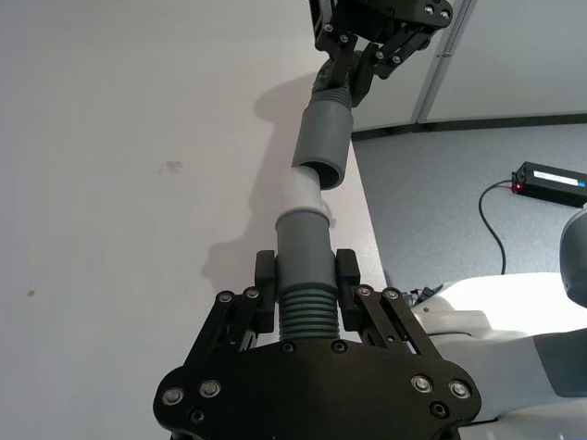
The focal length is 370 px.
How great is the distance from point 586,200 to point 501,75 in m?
0.417

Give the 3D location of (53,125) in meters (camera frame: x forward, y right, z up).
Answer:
(0.402, -0.268, 0.105)

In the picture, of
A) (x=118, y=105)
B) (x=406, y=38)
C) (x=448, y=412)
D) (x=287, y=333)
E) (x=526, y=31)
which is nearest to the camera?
(x=448, y=412)

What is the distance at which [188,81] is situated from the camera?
17.87 inches

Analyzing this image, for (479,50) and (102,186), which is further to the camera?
(479,50)

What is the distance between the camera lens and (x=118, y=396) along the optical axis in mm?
272

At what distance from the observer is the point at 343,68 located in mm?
259

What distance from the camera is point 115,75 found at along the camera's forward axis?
45.4cm

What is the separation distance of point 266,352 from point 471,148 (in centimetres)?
118.6

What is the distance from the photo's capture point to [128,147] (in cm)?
39.7

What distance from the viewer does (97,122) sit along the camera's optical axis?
16.19 inches

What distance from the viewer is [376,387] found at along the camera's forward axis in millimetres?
117

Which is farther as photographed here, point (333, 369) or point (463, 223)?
point (463, 223)

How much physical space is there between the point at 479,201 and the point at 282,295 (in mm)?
1005

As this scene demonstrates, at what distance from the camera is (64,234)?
1.101 feet

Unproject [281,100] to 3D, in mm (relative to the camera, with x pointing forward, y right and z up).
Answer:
(442, -15, 145)

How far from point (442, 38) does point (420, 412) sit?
0.984 meters

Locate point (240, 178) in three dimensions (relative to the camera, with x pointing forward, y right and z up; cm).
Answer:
(38.4, -5.6, 4.4)

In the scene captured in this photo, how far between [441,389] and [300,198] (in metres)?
0.115

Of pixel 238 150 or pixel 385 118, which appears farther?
pixel 385 118

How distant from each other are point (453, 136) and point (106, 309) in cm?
113.8

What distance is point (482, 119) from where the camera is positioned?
1124 mm

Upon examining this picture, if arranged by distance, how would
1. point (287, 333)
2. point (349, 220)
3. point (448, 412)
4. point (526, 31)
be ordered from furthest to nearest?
1. point (526, 31)
2. point (349, 220)
3. point (287, 333)
4. point (448, 412)
